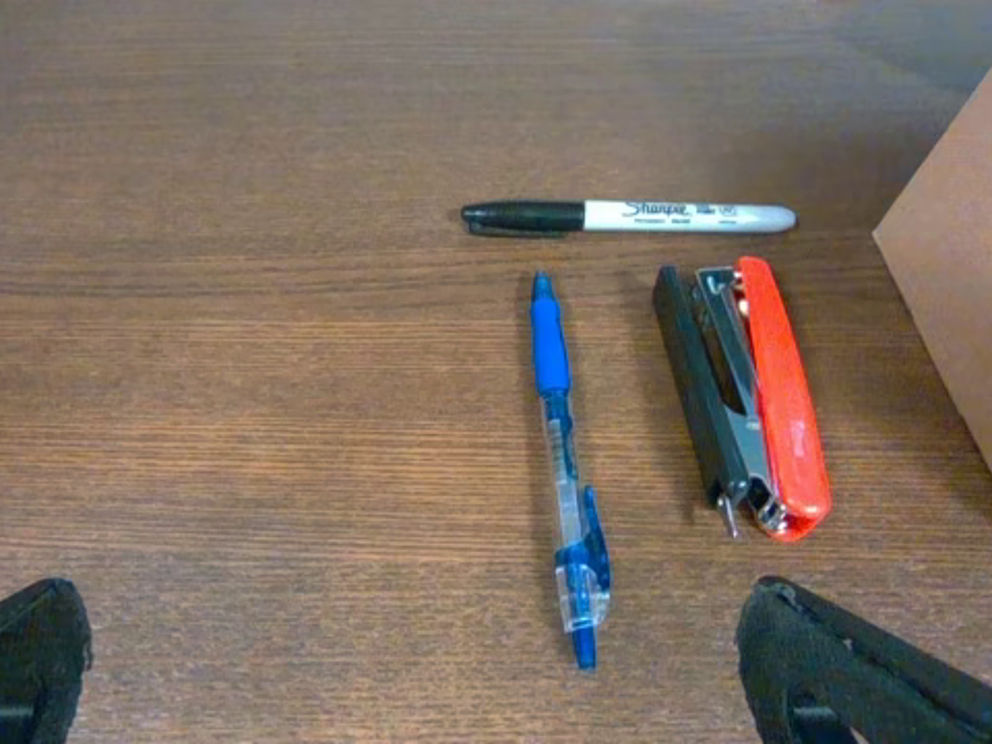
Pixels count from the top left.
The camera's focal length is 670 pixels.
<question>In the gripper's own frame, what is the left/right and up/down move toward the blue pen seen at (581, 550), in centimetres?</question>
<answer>Right by 4.9 centimetres, down by 6.3 centimetres.</answer>
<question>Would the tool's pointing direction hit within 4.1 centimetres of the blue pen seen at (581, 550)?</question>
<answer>No.</answer>
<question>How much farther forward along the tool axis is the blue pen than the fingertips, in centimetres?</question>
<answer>8.6 centimetres.</answer>
